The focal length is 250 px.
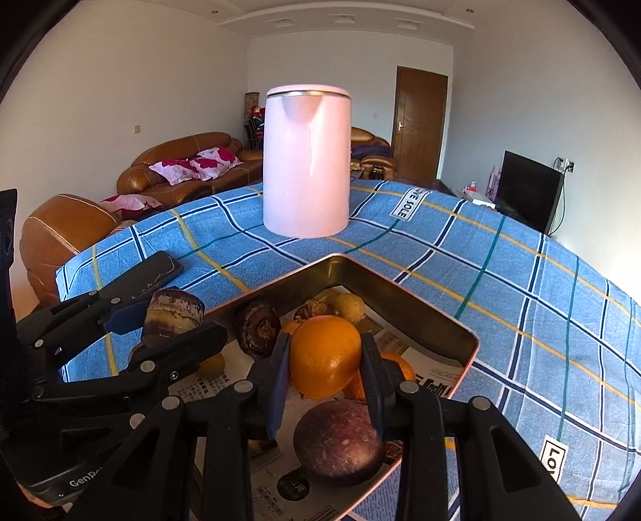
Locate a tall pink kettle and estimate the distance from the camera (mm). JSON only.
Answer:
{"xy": [307, 160], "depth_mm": 291}

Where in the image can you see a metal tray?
(421, 298)

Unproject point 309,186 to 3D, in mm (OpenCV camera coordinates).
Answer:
(-18, -118, 311)

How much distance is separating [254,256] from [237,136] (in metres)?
4.164

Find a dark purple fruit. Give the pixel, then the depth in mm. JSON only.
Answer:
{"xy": [339, 443], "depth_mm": 91}

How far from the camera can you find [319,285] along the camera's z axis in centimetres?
23.3

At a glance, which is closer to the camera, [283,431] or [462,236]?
[283,431]

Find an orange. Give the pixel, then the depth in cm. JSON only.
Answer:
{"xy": [325, 362], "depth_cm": 9.7}

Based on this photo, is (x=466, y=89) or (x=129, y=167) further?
(x=466, y=89)

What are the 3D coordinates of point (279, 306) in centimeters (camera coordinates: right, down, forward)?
(-3.7, 2.6, 20.7)

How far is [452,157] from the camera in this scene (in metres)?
3.094

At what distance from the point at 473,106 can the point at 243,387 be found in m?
3.609

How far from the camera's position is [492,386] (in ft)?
0.503

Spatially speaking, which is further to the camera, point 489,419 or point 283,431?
point 283,431

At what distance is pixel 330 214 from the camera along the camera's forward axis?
343 millimetres

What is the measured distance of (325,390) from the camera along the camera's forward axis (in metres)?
0.100

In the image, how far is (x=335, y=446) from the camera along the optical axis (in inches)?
3.54

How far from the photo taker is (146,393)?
0.228 feet

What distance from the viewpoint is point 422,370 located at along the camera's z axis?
17.1 centimetres

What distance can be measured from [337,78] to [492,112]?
8.199 ft

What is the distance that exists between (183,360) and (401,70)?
14.883 ft
